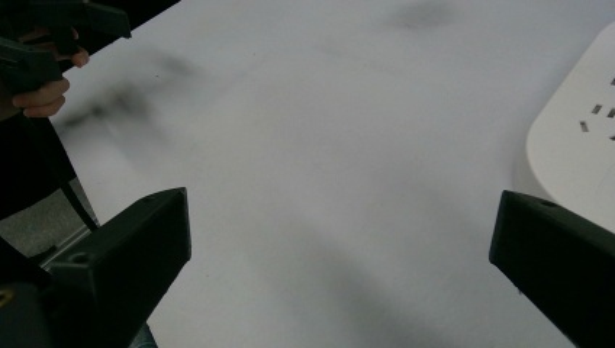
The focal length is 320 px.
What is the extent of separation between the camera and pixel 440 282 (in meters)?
0.163

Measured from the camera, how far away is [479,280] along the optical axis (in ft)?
0.518

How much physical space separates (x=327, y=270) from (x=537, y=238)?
125 millimetres

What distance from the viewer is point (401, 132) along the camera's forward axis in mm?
228

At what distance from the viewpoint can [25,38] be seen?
29.2cm

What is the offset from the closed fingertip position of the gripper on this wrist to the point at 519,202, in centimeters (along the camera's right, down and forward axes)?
(4.6, 0.1, -3.2)

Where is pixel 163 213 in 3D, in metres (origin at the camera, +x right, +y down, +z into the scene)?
(-0.036, 0.010, 0.078)

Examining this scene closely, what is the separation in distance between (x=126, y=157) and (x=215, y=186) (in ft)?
0.409

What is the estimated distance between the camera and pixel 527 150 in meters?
0.159

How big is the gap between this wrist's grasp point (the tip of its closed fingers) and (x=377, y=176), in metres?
0.107

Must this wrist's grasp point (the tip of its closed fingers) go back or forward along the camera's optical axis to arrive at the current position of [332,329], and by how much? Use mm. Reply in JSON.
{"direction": "forward", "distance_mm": 53}

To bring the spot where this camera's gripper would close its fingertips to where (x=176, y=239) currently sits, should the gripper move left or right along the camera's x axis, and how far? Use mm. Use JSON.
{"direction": "left", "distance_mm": 43}

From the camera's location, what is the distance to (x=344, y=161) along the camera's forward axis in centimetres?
22.8

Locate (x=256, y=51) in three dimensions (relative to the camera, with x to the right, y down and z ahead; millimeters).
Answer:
(-58, -140, 360)

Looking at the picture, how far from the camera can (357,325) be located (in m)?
0.163

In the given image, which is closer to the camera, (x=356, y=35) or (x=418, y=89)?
(x=418, y=89)

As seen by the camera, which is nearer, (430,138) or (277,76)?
(430,138)

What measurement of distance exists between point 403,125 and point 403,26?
0.129 meters

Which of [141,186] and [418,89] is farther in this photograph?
[141,186]

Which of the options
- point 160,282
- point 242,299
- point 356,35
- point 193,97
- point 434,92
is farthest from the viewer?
point 193,97

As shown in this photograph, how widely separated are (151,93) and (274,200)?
249 mm

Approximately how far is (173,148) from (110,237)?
0.251 meters

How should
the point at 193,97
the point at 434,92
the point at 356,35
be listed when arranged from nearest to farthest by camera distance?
the point at 434,92 < the point at 356,35 < the point at 193,97

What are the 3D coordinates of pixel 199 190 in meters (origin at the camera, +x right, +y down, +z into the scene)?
(-0.087, 0.014, 0.256)

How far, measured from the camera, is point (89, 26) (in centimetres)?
31.7

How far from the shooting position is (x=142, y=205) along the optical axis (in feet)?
0.263

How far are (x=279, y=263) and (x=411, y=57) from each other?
0.671ft
